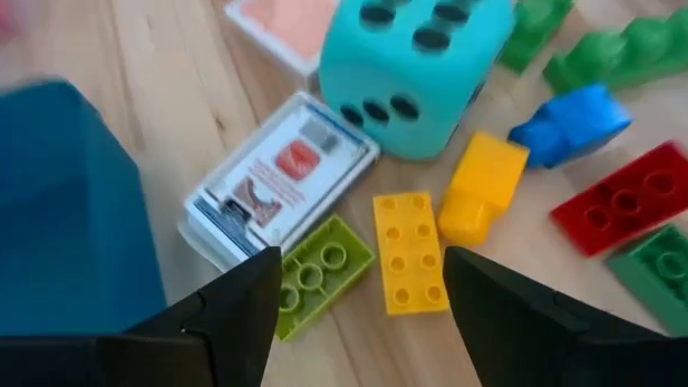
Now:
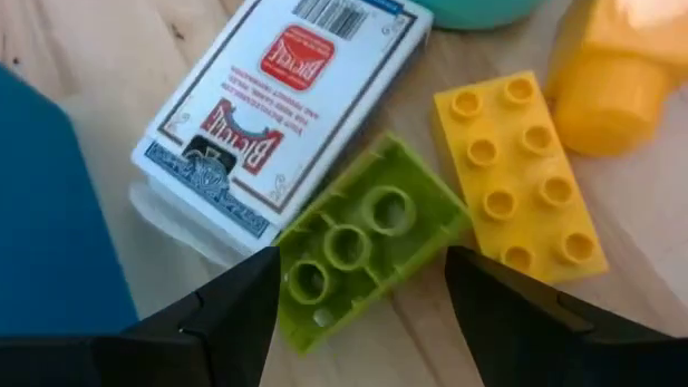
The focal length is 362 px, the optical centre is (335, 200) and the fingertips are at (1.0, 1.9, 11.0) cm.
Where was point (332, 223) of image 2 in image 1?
[299, 264]
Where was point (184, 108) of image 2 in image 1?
[222, 179]
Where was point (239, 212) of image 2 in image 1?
[248, 248]
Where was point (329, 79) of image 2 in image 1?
[314, 177]
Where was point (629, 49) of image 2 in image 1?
[473, 193]
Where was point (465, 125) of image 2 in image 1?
[386, 217]
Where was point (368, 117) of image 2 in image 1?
[334, 202]
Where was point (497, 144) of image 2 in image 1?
[401, 231]
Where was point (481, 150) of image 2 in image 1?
[392, 232]
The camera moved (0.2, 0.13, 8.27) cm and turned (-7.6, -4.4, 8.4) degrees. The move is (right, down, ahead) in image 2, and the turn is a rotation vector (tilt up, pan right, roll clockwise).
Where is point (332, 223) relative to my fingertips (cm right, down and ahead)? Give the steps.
In image 1: (299, 264)
Lens distortion: small
Corrected for the turn = (299, 264) rotated by (7.6, 4.4, -8.4) degrees = (333, 218)
Shift in y = 218 − 223 = -5 px, too small to triangulate
Estimated depth ≈ 10.7 cm
Right of the camera = (x − centre x) × depth ÷ focal length = (332 − 335) × 10.7 ÷ 362 = -0.1 cm
Down from the camera = (y − centre y) × depth ÷ focal length = (223 − 200) × 10.7 ÷ 362 = 0.7 cm
Offset = (right, down, depth) − fingertips = (-0.1, 0.7, 10.7) − (1.0, 1.9, 11.0) = (-1.1, -1.2, -0.3) cm
Is that point where the fingertips would close? maybe
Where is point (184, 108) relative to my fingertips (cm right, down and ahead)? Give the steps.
In image 1: (222, 179)
Lens distortion: small
Corrected for the turn = (222, 179) rotated by (7.6, 4.4, -8.4) degrees = (245, 146)
Shift in x = 245 − 184 = 61 px
Pixels from centre = 245 − 335 = -90 px
Depth = (focal length × move right − pixels from centre × move ahead) ÷ shift = (362 × 0.2 − (-90) × 8.27) ÷ 61 = (72.4 − (-744.3)) ÷ 61 = 816.7 ÷ 61 = 13.4 cm
Right of the camera = (x − centre x) × depth ÷ focal length = (184 − 335) × 13.4 ÷ 362 = -5.6 cm
Down from the camera = (y − centre y) × depth ÷ focal length = (108 − 200) × 13.4 ÷ 362 = -3.4 cm
Offset = (right, down, depth) − fingertips = (-5.6, -3.4, 13.4) − (1.0, 1.9, 11.0) = (-6.6, -5.3, 2.4) cm
Is that point where the fingertips would close? no
